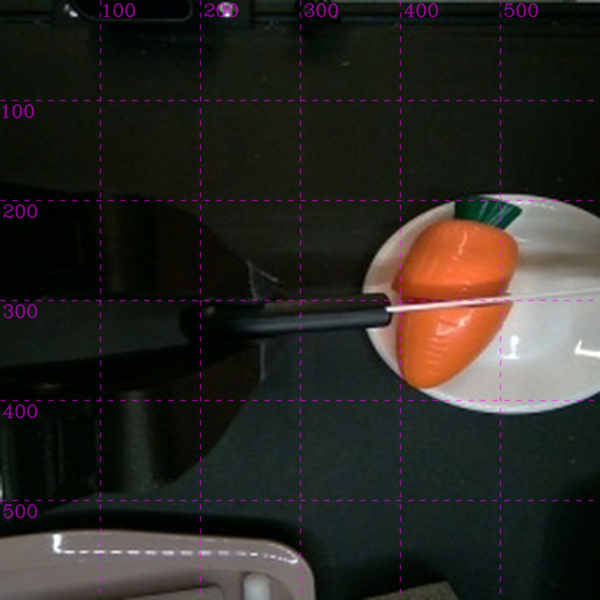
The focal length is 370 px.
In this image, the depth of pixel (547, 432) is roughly 173mm.
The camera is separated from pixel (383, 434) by 170mm.
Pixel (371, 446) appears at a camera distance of 170mm.
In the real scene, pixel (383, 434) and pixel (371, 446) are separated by 7mm, point to point.
